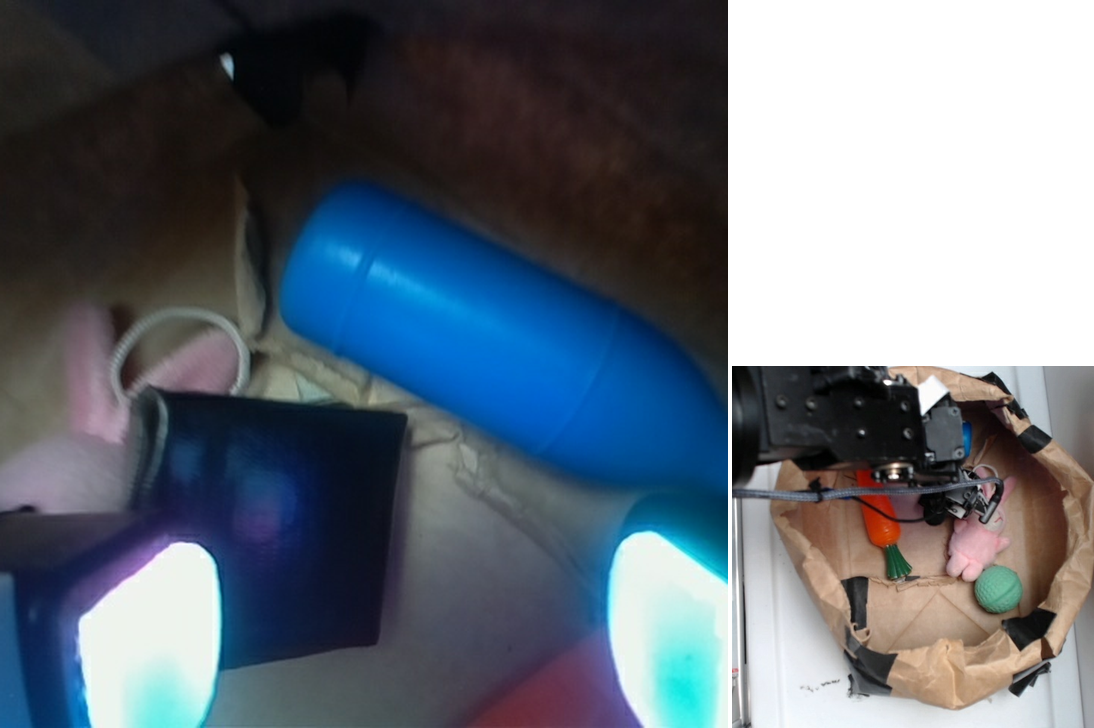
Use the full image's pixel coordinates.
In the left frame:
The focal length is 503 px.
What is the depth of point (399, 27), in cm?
9.5
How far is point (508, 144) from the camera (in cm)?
10.6
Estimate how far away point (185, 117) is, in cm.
11.5
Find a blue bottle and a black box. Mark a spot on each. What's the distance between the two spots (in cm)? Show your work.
Blue bottle: pixel (525, 366), depth ≈ 8.2 cm
Black box: pixel (275, 523), depth ≈ 7.9 cm
Offset across the image ≈ 4.8 cm
Depth offset = 8.2 − 7.9 = 0.3 cm
Straight-line distance = √(offset across the image² + depth offset²) = √(4.8² + 0.3²) = 4.8 cm
